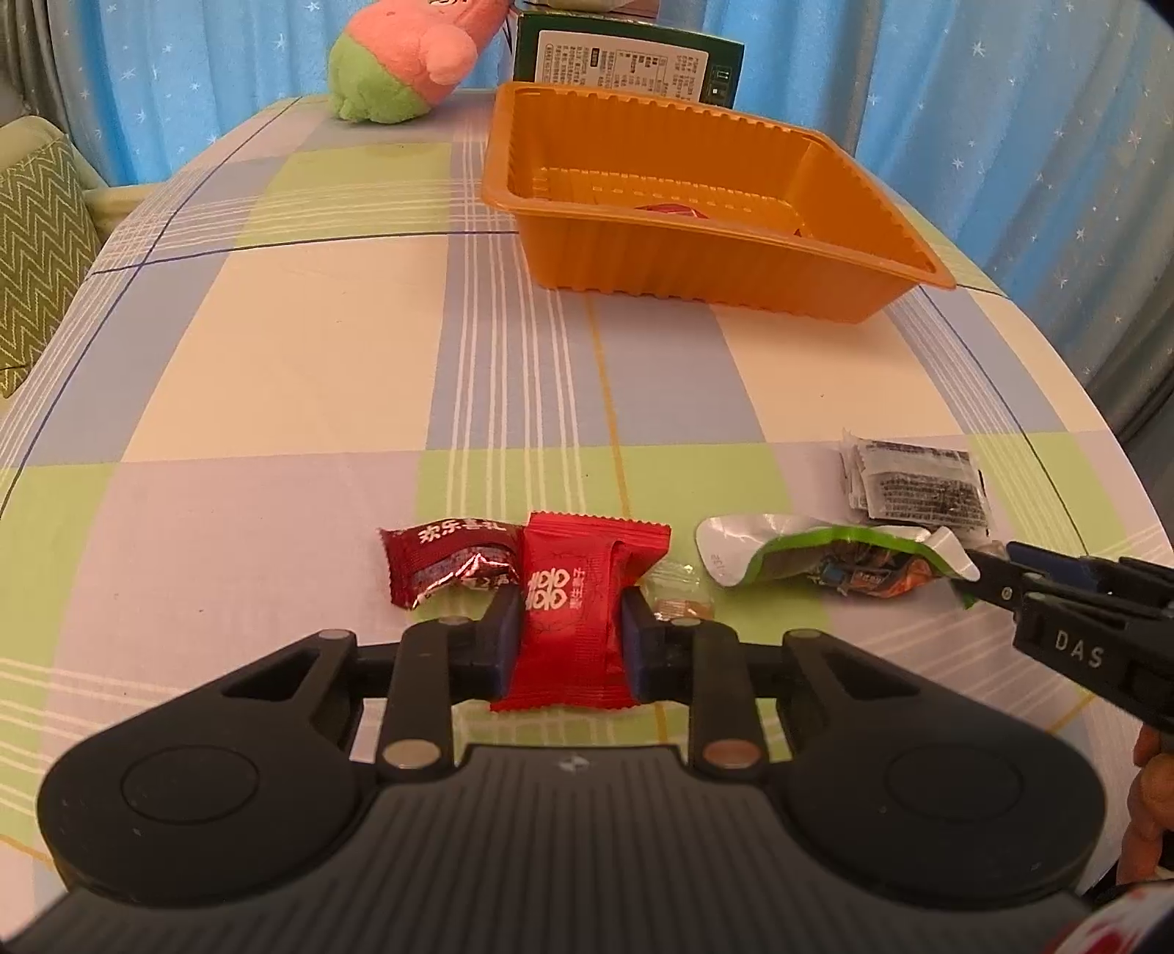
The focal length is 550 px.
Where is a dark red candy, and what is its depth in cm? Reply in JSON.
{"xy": [448, 561], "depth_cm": 16.2}
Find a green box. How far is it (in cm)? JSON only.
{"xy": [624, 62], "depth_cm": 37.7}
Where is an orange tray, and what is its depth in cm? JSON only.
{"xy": [704, 257], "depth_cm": 25.6}
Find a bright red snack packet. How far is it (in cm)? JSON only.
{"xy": [576, 624], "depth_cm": 13.8}
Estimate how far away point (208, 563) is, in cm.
16.6
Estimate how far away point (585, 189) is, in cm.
36.3
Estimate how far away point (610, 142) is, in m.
0.365
